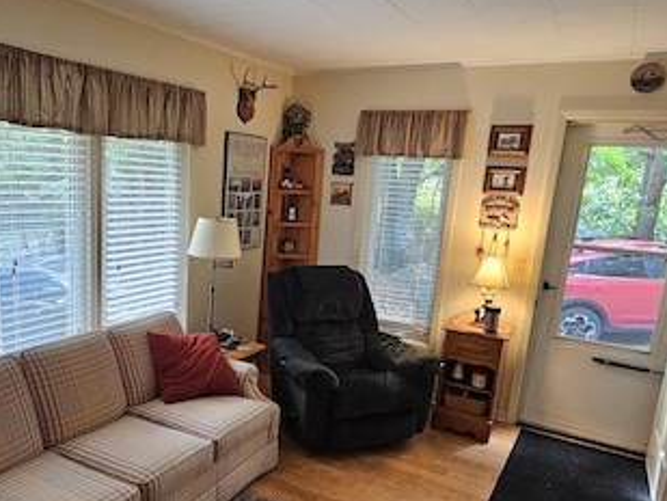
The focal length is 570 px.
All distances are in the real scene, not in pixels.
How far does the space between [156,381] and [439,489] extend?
5.42 ft

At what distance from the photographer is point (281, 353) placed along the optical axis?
353cm

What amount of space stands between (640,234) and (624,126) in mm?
670

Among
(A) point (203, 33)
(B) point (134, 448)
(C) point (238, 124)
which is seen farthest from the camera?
(C) point (238, 124)

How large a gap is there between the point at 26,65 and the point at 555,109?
3.14 meters

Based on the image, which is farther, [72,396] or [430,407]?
[430,407]

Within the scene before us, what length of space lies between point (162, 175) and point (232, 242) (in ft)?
1.98

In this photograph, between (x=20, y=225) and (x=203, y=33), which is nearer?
(x=20, y=225)

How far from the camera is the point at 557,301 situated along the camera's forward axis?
417 centimetres

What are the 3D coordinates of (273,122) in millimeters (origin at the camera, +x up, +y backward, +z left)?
(974, -4489, 510)

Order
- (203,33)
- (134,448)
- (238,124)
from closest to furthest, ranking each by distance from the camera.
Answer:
(134,448) < (203,33) < (238,124)

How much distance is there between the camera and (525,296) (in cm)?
411

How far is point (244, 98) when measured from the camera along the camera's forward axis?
4086mm

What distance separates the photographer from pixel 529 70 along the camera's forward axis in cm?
405

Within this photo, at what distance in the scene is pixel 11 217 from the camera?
98.0 inches

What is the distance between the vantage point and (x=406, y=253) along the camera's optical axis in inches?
174

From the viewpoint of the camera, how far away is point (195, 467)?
2366mm

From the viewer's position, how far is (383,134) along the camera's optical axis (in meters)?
4.32

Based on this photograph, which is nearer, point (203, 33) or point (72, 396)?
point (72, 396)

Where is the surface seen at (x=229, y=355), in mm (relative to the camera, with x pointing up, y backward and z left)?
(-650, -3413, 657)

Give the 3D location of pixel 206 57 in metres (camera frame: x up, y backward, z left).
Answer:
(1.23, -3.69, 0.85)

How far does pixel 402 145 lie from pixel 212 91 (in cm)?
139

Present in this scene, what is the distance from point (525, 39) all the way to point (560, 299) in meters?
1.69
